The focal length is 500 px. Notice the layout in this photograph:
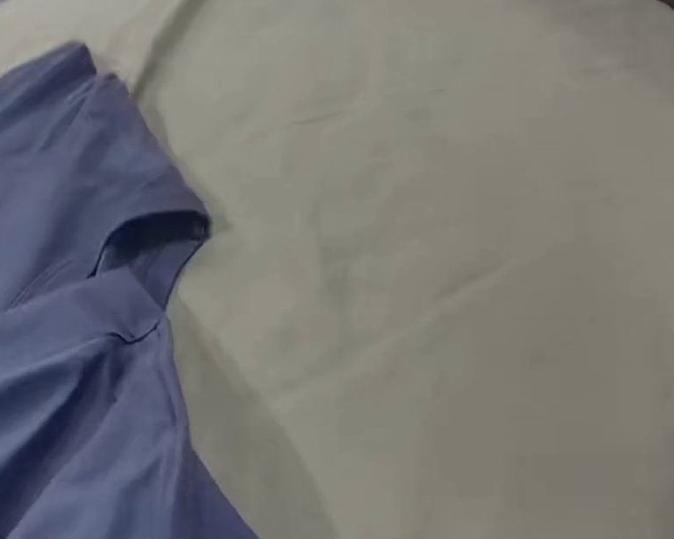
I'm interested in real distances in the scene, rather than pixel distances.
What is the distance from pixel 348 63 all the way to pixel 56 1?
526 mm

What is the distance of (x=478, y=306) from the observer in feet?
0.631

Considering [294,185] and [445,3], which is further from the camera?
[445,3]

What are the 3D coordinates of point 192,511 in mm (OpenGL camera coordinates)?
(-40, -70, -128)

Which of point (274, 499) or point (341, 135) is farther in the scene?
point (341, 135)

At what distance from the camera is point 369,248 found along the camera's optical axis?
212 mm

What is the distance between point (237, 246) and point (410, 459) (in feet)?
0.376

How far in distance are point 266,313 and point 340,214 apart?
6.3cm

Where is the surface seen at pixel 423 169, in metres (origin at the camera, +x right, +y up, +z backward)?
(0.045, 0.050, -0.251)

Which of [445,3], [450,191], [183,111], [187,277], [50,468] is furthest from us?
[445,3]

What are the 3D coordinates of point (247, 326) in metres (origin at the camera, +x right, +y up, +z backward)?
(-0.033, -0.021, -0.184)

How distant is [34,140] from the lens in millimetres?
288

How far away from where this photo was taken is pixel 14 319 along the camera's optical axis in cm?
17.0

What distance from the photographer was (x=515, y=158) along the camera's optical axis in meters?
0.261

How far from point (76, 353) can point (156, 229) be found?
8.0 centimetres

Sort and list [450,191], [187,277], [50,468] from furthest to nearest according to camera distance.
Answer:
[450,191] > [187,277] > [50,468]

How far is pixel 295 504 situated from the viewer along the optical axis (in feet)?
0.453

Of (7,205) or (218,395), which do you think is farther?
(7,205)

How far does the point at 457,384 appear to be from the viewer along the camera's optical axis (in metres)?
0.169

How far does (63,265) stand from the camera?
8.03 inches

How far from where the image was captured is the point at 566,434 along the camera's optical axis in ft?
0.515

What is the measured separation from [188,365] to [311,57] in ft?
0.838
